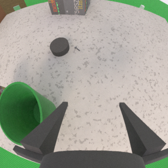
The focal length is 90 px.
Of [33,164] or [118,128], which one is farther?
[33,164]

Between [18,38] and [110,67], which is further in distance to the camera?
[18,38]

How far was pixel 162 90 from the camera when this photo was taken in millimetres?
203

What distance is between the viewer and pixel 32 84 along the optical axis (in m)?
0.216

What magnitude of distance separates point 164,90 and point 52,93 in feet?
0.998

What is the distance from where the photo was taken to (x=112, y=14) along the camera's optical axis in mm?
279

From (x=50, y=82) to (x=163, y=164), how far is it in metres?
2.074

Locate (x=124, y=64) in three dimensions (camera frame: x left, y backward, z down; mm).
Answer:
(-102, -224, -50)

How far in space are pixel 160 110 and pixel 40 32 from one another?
0.434 m

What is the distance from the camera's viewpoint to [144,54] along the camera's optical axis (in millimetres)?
231

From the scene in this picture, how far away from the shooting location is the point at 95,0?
311mm

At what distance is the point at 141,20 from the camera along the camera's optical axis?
0.276m

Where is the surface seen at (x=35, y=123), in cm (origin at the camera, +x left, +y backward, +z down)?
(10.8, -17.9, 8.6)

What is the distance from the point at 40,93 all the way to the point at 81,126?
121 millimetres

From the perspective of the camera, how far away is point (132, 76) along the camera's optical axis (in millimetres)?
215

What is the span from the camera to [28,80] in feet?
0.721
